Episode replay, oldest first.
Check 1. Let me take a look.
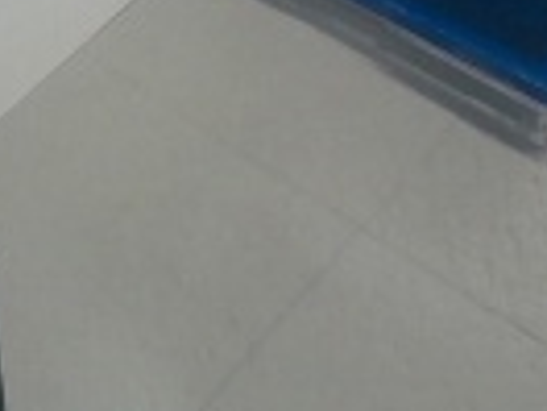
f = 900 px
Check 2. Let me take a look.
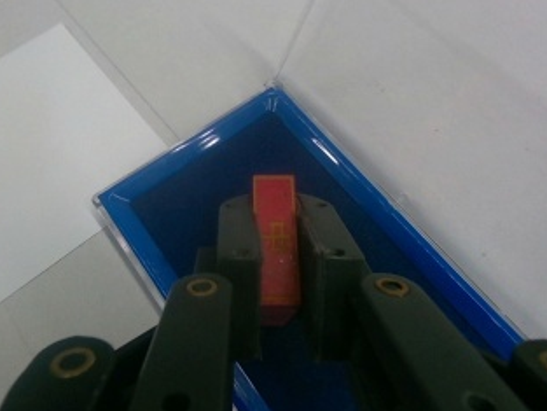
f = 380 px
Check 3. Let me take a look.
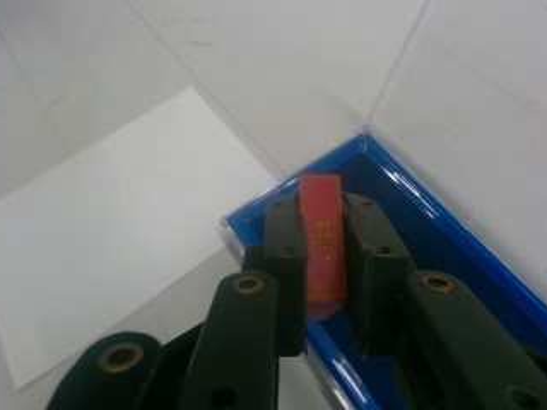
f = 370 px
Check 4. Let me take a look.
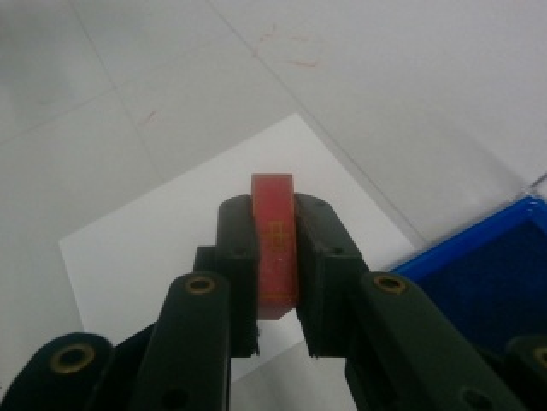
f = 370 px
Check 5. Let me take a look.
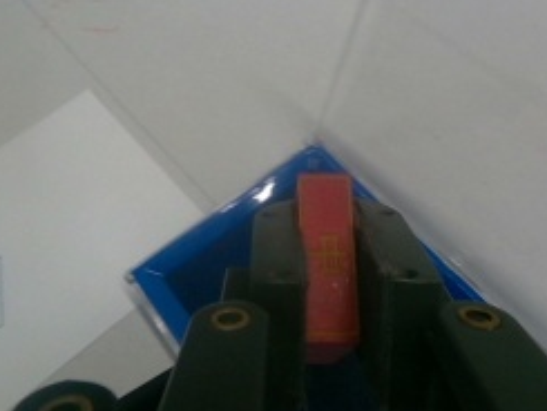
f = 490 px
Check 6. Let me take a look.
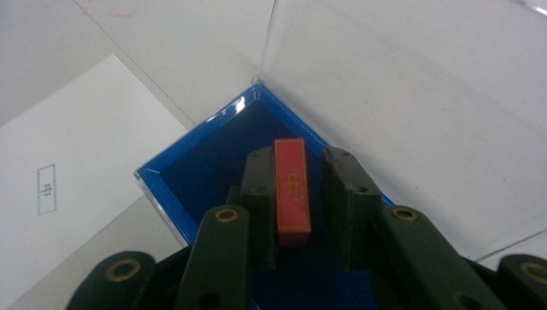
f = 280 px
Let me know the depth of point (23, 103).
18.7 cm
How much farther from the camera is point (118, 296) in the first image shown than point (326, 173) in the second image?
7.5 cm
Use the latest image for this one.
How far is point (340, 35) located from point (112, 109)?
16.1 cm
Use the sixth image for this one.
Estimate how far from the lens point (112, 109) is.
18.1 cm
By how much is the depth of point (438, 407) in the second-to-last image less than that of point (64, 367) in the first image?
14.0 cm
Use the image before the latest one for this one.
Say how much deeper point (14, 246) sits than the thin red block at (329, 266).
10.1 cm
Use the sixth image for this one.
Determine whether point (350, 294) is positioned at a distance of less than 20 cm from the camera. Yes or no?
yes
